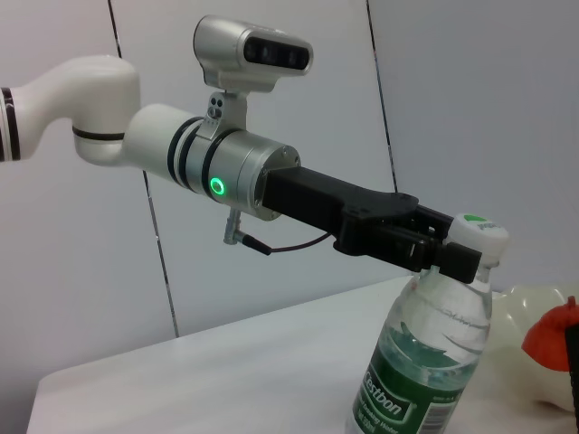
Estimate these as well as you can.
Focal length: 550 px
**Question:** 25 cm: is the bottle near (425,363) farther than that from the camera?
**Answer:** Yes

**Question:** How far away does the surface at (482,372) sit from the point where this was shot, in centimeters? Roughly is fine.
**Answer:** 51 cm

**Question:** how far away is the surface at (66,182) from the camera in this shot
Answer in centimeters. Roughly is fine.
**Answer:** 78 cm

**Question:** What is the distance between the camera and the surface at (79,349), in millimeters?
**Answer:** 790 mm

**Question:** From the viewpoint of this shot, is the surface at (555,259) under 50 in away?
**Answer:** Yes

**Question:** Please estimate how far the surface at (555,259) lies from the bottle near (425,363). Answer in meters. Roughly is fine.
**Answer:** 0.39 m

